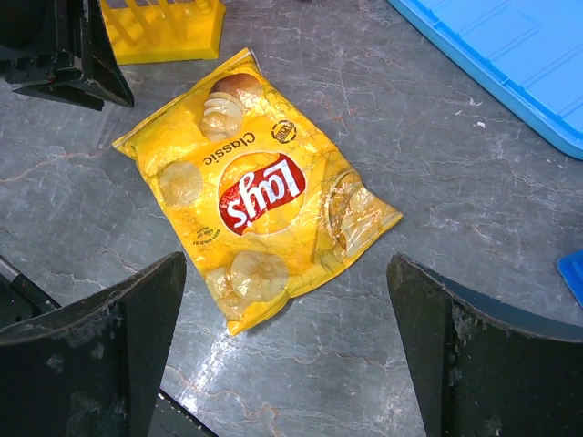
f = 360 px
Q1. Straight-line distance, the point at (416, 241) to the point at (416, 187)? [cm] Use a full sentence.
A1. Measured in 3D, the distance from the point at (416, 241) to the point at (416, 187) is 5.1 centimetres.

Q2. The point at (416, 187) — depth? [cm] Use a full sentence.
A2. Measured from the camera, the point at (416, 187) is 32.2 centimetres away.

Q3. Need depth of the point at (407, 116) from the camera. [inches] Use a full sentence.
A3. The point at (407, 116) is at a depth of 13.6 inches.

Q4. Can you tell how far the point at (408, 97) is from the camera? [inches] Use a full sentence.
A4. The camera is separated from the point at (408, 97) by 13.9 inches.

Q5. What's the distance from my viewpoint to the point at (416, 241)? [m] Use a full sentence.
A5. From where the picture was taken, the point at (416, 241) is about 0.307 metres away.

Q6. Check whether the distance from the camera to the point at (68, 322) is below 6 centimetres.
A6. Nope

